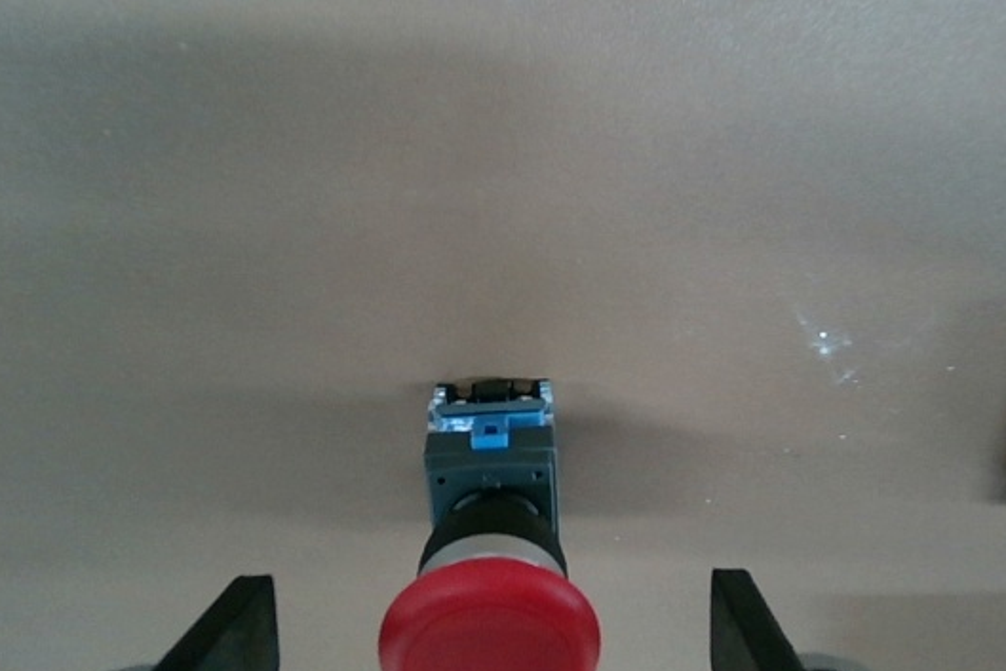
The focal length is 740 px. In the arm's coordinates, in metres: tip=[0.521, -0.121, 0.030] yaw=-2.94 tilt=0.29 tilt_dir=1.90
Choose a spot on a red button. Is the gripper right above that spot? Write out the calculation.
Red button: at (489, 643)
Going straight down, the gripper lands at: (497, 589)
Offset right in the image ≈ 0.000 m
Offset up in the image ≈ 0.021 m (measured parallel to the ground, though from here the point appears below the landing spot)
Image right, in the arm's axes = (cos(yaw), sin(yaw)) = (cos(-2.94), sin(-2.94)) = (-0.980, -0.200)
Image up, in the arm's axes = (-sin(yaw), cos(yaw)) = (0.200, -0.980)
Move = offset right × image right + offset up × image up = 0.000 × (-0.980, -0.200) + 0.021 × (0.200, -0.980) = (0.004, -0.021) m
Target = tip + move = (0.521, -0.121) + (0.004, -0.021) = (0.525, -0.142) m
Distance to move = √(0.004² + (-0.021)²) = 0.021 m
Lined up (within 0.02 m)? 0.021 ≥ 0.02, so no
